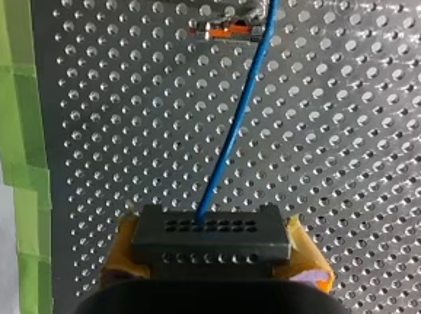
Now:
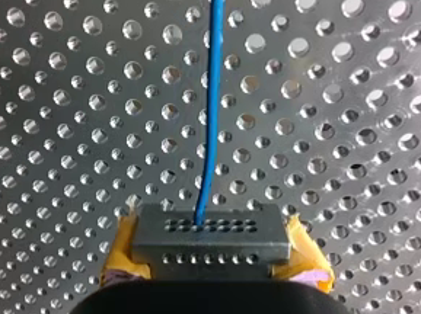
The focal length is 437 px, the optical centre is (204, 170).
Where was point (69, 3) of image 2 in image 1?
[166, 155]
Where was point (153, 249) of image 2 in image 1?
moved
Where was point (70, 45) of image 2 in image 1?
[164, 175]
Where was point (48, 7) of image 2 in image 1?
[155, 157]
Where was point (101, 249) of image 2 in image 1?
hidden
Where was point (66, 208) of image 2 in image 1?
hidden
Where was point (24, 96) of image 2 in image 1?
[135, 199]
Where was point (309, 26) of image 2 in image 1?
[287, 167]
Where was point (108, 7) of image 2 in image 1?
[186, 158]
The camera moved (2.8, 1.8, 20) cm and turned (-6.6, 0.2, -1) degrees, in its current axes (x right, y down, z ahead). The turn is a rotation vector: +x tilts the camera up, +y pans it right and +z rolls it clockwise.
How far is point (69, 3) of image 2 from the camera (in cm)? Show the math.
Match in image 1: (166, 155)
Lens distortion: small
Corrected for the turn = (166, 155) rotated by (6.6, -0.2, 1) degrees = (165, 103)
Shift in y = 103 − 3 = 100 px
Pixels from centre = 103 − 170 = -67 px
Depth = (focal length × move down − pixels from centre × move ahead) ÷ shift = (437 × 1.8 − (-67) × 20) ÷ 100 = (786.6 − (-1340)) ÷ 100 = 2126.6 ÷ 100 = 21.3 cm
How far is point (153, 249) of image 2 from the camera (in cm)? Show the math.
Match in image 1: it moved, so can't triangulate
Estimated depth ≈ 11.4 cm
